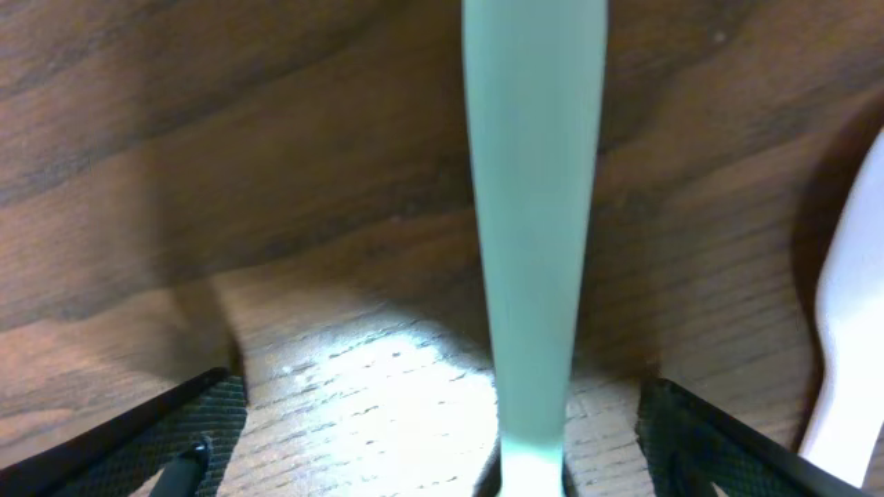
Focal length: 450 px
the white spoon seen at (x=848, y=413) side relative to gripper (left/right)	right
